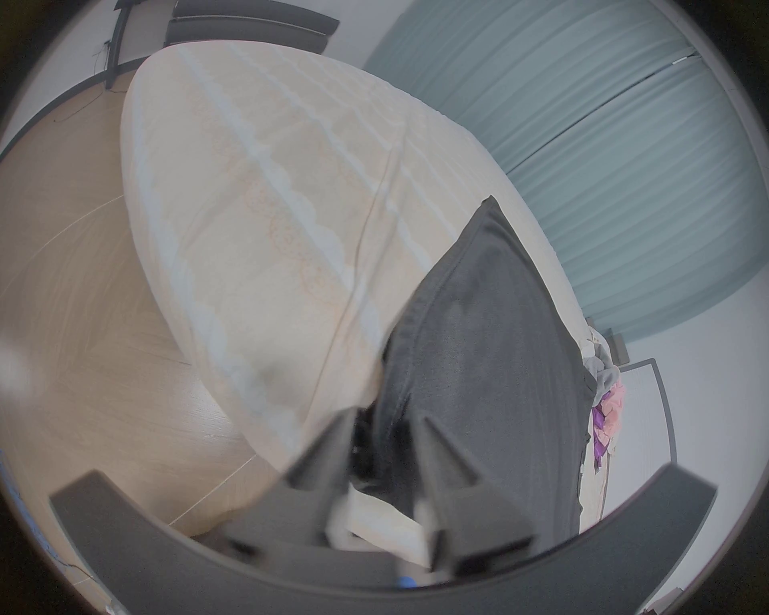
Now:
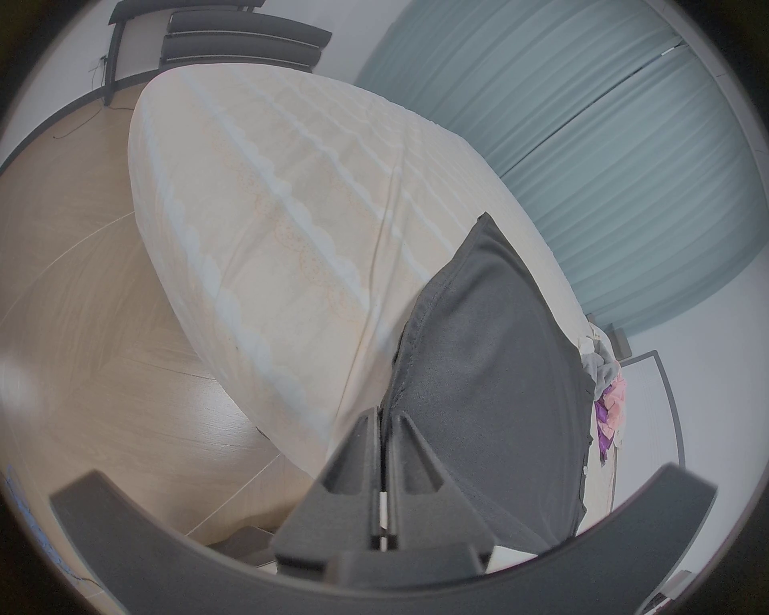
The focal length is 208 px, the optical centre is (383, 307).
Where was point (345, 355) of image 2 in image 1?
[317, 344]
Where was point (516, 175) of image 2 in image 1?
[520, 173]
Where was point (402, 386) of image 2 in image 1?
[388, 385]
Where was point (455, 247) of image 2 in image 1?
[458, 231]
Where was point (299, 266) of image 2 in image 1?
[270, 233]
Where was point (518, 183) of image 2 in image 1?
[523, 180]
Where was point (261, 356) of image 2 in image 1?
[215, 341]
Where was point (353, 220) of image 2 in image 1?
[341, 188]
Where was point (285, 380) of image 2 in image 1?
[241, 371]
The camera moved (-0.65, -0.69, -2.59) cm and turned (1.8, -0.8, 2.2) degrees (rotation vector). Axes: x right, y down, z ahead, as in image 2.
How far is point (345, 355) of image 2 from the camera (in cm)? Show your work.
Match in image 1: (317, 344)
Lens distortion: small
Corrected for the turn = (317, 344) rotated by (-1.8, 0.8, -2.2) degrees = (321, 353)
Parallax in x = 321 − 345 = -24 px
Pixels from centre = 321 − 383 = -62 px
Depth = (focal length × move right − pixels from centre × move ahead) ÷ parallax = (208 × (-0.65) − (-62) × (-2.59)) ÷ (-24) = (-135.2 − 160.58) ÷ (-24) = -295.78 ÷ (-24) = 12.3 cm
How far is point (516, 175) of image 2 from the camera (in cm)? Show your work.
Match in image 1: (520, 173)
Lens distortion: too large to triangulate
Estimated depth ≈ 116.4 cm
